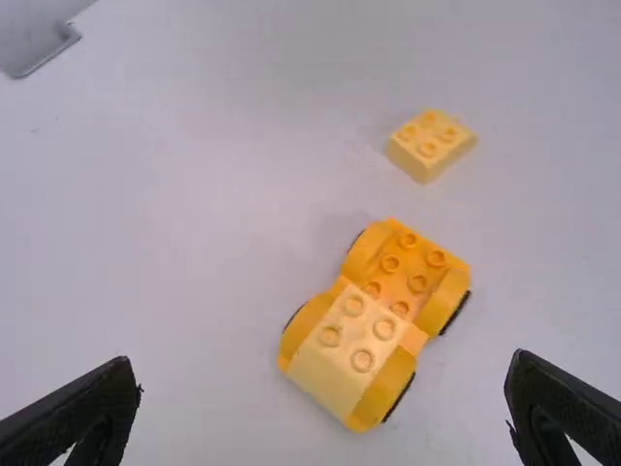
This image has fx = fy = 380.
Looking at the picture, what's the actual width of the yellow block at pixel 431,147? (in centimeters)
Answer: Approximately 4.4 centimeters.
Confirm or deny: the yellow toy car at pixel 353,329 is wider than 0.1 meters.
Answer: Nope.
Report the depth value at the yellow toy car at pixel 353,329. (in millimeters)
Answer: Approximately 159 millimeters.
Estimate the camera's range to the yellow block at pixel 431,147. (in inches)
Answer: Approximately 8.7 inches.
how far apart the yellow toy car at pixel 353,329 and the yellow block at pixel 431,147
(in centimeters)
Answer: Approximately 12.1 centimeters.
